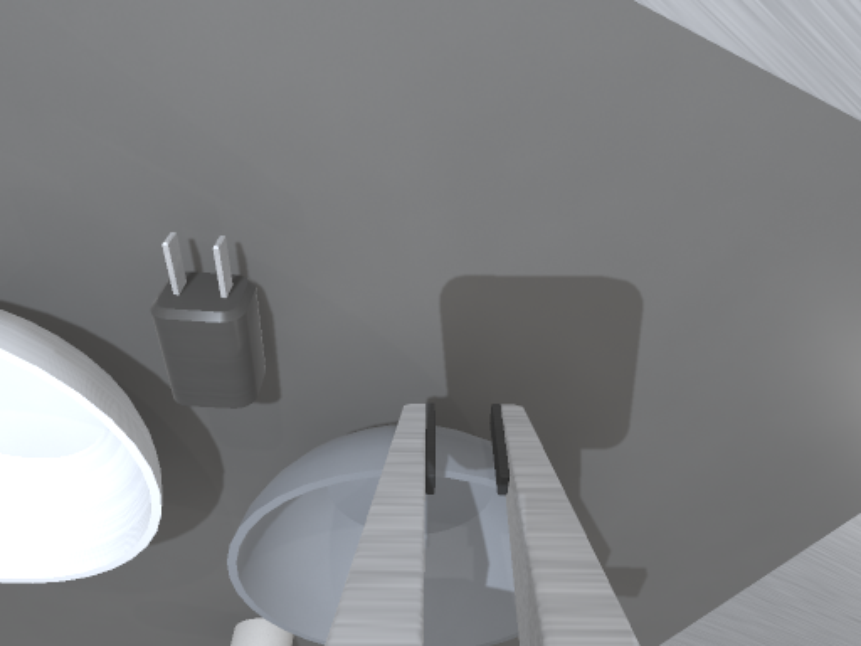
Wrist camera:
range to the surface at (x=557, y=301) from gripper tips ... 2 inches.
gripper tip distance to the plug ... 3 inches.
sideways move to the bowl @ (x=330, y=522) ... 2 inches to the left.
